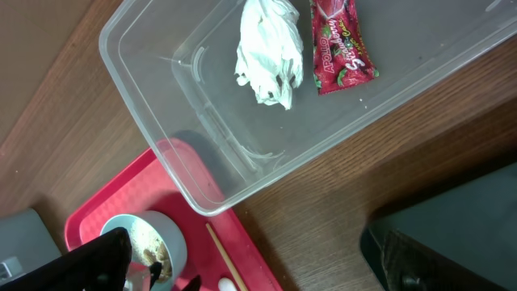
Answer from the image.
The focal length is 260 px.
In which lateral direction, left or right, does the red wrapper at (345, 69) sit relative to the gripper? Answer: right
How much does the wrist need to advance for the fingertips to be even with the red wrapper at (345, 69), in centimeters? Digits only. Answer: 17.2
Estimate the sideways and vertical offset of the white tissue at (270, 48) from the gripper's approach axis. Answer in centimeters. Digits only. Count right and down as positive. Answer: 1.2, -5.1
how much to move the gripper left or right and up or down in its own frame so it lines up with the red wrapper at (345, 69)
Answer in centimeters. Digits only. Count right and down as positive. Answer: 8.0, -3.5
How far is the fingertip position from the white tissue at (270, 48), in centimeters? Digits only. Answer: 19.3
